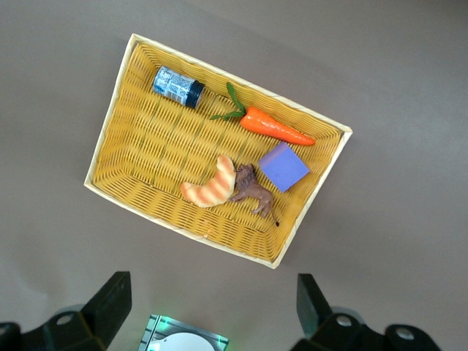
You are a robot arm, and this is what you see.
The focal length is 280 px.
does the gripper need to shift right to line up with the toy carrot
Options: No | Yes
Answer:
Yes
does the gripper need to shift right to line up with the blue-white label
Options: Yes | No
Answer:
No
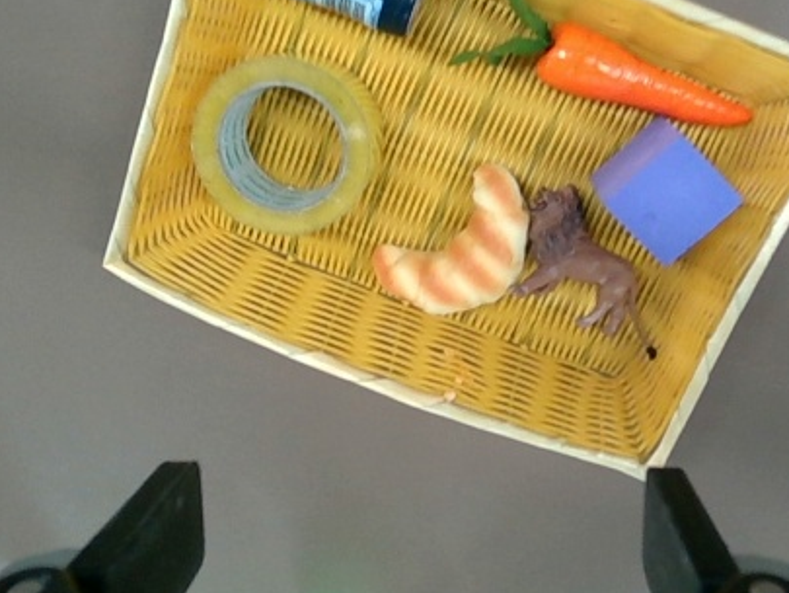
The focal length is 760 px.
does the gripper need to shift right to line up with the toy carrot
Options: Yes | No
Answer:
Yes
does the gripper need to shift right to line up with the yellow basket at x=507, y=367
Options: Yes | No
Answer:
Yes
